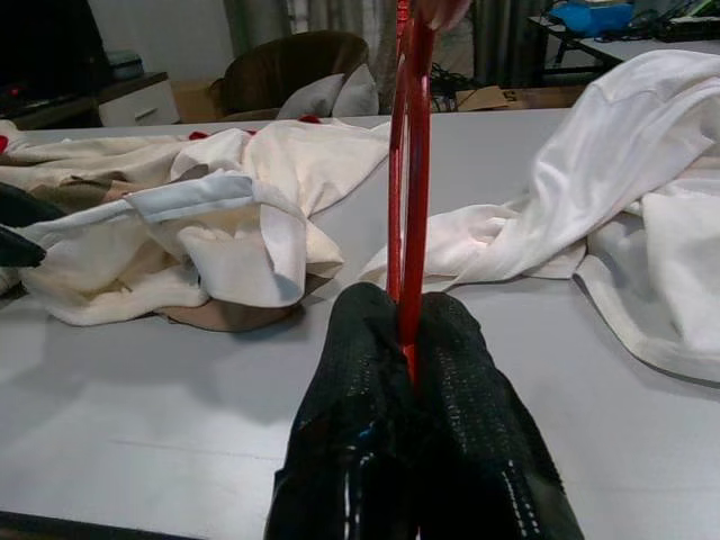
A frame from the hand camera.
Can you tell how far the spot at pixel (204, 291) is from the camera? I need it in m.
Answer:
about 0.325 m
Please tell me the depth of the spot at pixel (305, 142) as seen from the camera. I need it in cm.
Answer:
about 58.5 cm
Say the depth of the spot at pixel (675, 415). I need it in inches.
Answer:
about 8.9 in
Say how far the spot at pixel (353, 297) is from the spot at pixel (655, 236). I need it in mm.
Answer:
about 268 mm
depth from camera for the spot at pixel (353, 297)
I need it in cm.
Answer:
about 8.3 cm
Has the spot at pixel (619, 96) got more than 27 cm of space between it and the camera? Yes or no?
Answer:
yes
